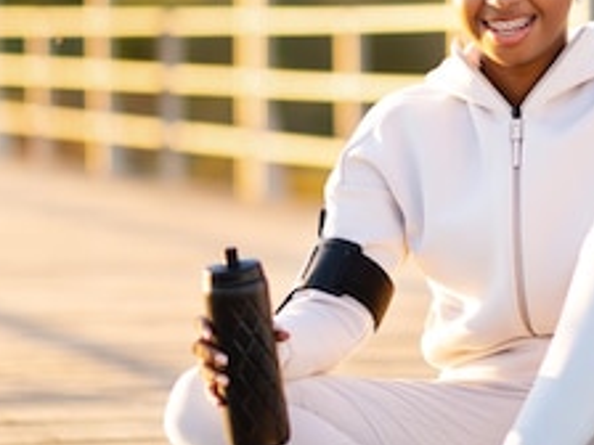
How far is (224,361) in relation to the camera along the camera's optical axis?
2.51m

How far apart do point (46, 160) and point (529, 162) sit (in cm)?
747

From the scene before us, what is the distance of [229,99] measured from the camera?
15.3 metres

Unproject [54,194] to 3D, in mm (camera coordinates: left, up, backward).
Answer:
(693, 80, -8517)

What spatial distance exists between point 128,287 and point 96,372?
1402 millimetres

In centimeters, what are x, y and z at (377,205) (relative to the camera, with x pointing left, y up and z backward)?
(-8, 2, -279)

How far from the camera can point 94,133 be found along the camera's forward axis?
374 inches

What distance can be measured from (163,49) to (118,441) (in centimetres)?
559

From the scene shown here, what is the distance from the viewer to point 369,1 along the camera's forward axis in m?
20.1

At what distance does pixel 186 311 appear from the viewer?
5308mm

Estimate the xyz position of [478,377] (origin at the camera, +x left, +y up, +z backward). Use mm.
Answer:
(-171, -146, -2799)

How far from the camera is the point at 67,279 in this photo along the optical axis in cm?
596

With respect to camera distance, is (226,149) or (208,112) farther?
(208,112)

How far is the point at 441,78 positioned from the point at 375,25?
14.3 feet

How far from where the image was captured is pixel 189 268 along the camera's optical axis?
243 inches

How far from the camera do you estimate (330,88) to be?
7.43m

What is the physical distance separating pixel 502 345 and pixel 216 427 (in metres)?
0.30

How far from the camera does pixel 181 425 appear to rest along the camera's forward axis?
2718 mm

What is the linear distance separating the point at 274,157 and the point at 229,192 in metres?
0.60
